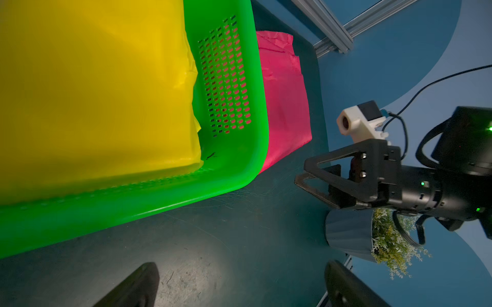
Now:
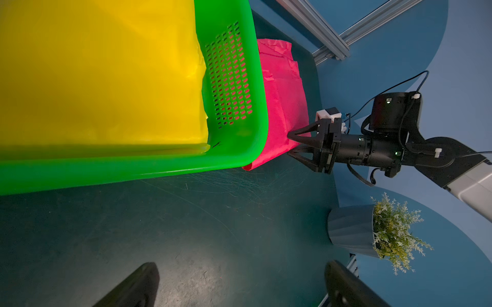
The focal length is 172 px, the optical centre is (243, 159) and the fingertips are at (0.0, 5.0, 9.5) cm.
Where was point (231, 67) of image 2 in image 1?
[227, 68]
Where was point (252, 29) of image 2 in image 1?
[252, 25]
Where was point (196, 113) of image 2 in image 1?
[186, 130]
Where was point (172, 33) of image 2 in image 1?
[157, 37]
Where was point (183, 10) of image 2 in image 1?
[169, 5]
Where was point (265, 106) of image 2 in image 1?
[265, 113]
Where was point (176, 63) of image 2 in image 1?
[162, 72]
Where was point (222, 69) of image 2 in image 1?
[217, 70]
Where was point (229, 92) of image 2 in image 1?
[225, 97]
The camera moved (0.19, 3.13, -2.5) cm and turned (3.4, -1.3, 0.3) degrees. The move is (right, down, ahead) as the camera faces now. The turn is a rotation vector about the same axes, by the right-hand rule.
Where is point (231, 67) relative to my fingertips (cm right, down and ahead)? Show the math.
Match in image 1: (227, 68)
Lens distortion: small
Without the rotation = (227, 68) rotated by (-3.4, 1.3, -0.3) degrees = (231, 81)
Parallax in y = 81 - 67 = 14 px
Pixels from centre = 81 - 159 = -78 px
Depth = (focal length * move down - pixels from centre * move ahead) / parallax = (172 * 3.13 - (-78) * (-2.5)) / 14 = (538.36 - 195) / 14 = 343.36 / 14 = 24.5 cm
Right of the camera ~ -1.8 cm
Down from the camera ~ -12.3 cm
Offset = (right, down, depth) - fingertips = (-1.8, -12.3, 24.5) - (0.0, 5.0, 9.5) = (-1.8, -17.3, 15.0) cm
Would the fingertips close on that exact spot? no
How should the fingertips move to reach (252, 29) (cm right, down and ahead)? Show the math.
Match in image 1: (252, 25)
Lens distortion: small, but non-square pixels can throw off triangulation
Depth by eye ~ 23.9 cm
Right of the camera ~ 1.3 cm
Down from the camera ~ -17.0 cm
Offset = (right, down, depth) - fingertips = (1.3, -17.0, 23.9) - (0.0, 5.0, 9.5) = (1.3, -22.0, 14.4) cm
Would the fingertips close on that exact spot? no
